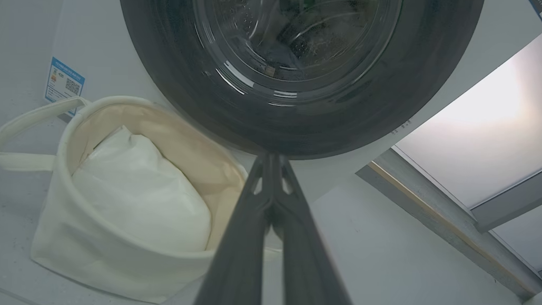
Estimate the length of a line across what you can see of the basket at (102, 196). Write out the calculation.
Actual span ≈ 30.4 cm
Opposite edges: (68, 277), (145, 99)
Span in pixels = √((145 − 68)² + (277 − 99)²) = 194 px
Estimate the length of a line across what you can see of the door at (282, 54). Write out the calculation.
Actual span ≈ 47.8 cm
Opposite edges: (138, 54), (462, 54)
Span in pixels = 462 − 138 = 324 px
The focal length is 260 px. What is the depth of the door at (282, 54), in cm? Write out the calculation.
Distance = focal length × actual span / span in pixels = 260 × 47.8 / 324 = 38.4 cm
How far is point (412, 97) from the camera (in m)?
0.393
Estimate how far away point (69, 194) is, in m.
0.290
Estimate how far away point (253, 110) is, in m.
0.460
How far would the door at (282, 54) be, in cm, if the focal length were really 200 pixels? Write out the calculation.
Distance = focal length × actual span / span in pixels = 200 × 47.8 / 324 = 29.5 cm
